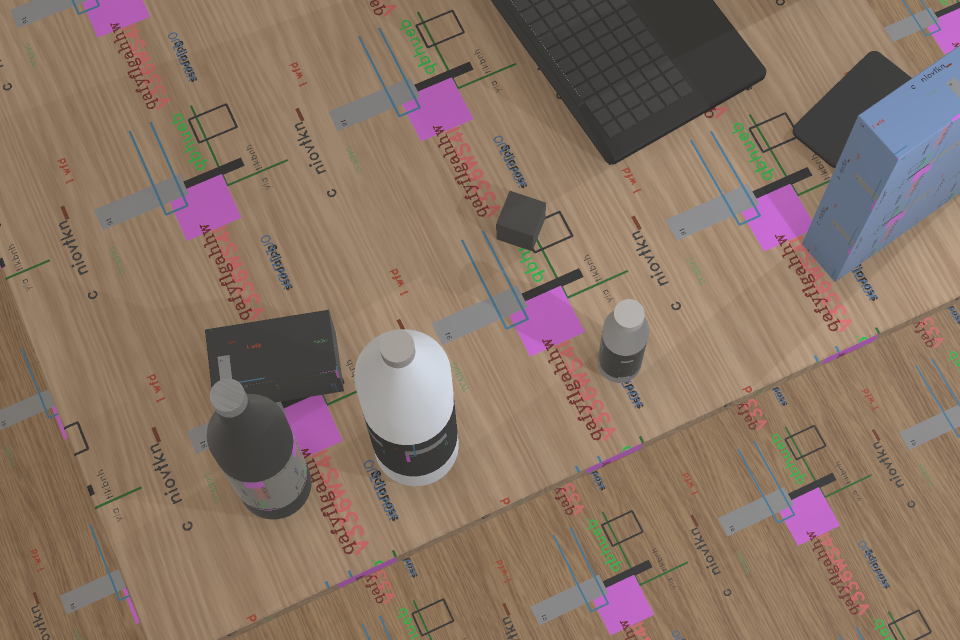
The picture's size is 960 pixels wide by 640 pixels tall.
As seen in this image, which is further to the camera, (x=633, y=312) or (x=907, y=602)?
(x=907, y=602)

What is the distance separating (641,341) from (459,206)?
291mm

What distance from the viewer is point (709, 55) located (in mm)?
1808

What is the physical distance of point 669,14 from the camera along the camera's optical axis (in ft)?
5.996

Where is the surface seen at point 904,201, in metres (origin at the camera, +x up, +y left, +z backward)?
(0.119, -0.427, -1.607)

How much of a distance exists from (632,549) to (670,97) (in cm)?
76.8

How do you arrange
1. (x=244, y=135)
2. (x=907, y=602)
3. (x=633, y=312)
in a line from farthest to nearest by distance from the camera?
(x=907, y=602), (x=244, y=135), (x=633, y=312)

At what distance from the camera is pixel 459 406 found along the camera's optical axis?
1681 mm

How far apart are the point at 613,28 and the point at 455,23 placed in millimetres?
182

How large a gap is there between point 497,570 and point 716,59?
84.6 centimetres

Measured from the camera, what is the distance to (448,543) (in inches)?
90.66

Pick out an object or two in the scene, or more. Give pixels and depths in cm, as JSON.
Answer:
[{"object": "cube", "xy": [520, 220], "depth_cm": 170.9}, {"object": "bottle", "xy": [623, 342], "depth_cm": 158.2}]

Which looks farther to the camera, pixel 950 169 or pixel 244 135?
pixel 244 135

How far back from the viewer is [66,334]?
1716mm

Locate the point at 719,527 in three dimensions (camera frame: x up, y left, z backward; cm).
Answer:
(-29.9, -34.5, -230.4)

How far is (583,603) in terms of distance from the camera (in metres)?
2.269

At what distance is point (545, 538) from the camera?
2.303 m

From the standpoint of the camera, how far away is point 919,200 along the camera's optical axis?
1650 mm
